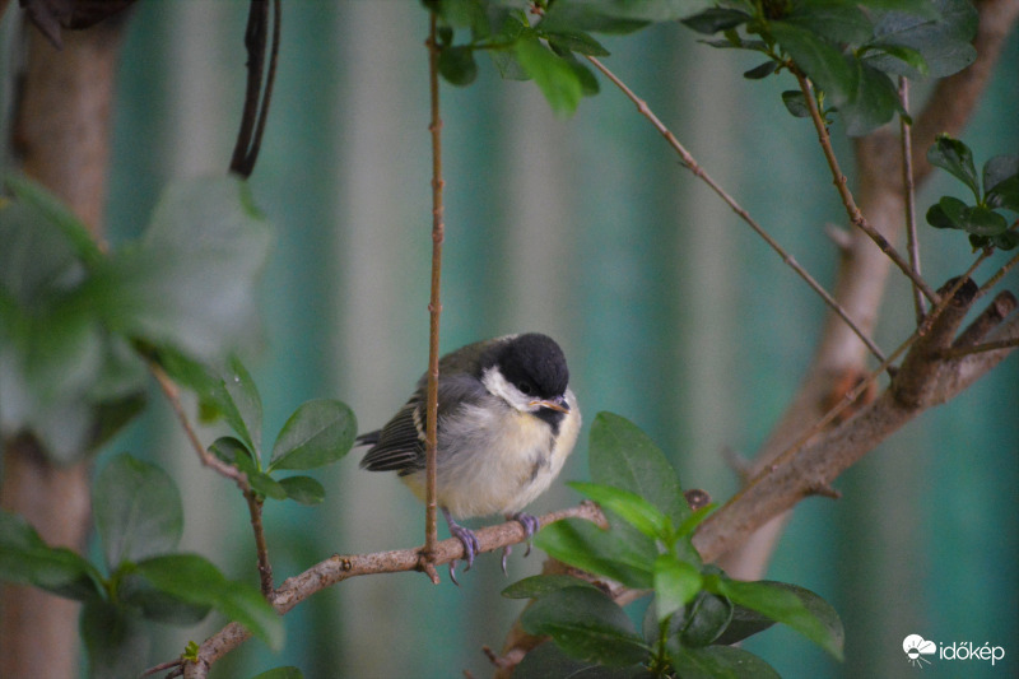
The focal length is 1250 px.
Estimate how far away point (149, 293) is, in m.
0.24
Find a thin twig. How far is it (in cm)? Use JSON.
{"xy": [436, 294], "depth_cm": 31.4}
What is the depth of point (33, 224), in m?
0.25
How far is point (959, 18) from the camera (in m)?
0.33
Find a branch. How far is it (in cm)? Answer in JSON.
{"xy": [371, 567], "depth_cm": 36.0}
